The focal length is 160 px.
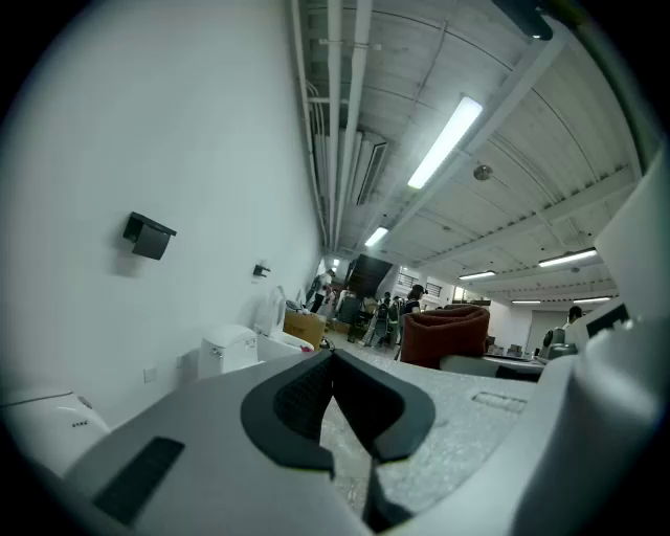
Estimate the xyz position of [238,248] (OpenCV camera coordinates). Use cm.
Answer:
(-72.0, -16.1, 109.1)

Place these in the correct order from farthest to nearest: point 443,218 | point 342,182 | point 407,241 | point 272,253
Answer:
point 407,241
point 443,218
point 342,182
point 272,253

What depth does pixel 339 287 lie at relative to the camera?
189.24 inches

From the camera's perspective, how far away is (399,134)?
1.359m

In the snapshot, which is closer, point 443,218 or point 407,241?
point 443,218

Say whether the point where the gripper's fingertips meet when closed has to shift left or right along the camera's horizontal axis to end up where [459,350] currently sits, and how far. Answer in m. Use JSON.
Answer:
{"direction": "right", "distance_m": 0.113}

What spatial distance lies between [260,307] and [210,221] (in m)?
1.237

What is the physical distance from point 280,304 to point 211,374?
1.061m

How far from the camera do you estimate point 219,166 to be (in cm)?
64.9

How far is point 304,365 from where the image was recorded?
0.080 metres

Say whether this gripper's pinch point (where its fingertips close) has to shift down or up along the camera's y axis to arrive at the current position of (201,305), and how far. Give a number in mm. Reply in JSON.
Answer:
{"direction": "down", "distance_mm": 174}

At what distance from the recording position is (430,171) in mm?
1396

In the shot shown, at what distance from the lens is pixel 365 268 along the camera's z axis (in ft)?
15.987

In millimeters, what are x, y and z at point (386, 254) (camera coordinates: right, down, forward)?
(1594, -445, 4566)

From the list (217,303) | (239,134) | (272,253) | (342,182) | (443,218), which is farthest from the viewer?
(443,218)

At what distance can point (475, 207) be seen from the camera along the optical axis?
6.182ft

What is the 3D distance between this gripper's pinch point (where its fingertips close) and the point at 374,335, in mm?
4337

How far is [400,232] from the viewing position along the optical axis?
351.1 centimetres

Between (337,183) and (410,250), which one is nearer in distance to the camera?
(337,183)

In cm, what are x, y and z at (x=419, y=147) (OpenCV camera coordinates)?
(94.2, -134.9, 135.2)

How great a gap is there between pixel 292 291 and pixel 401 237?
284.5 centimetres

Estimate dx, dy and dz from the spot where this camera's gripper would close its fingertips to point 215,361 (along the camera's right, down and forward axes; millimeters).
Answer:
(-650, 447, 561)

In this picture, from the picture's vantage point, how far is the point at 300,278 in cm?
347.6

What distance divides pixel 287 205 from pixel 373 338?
3.754 meters

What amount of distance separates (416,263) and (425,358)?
16.282 feet

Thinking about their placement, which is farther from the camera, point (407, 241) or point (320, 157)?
point (407, 241)

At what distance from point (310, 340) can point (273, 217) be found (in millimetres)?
1711
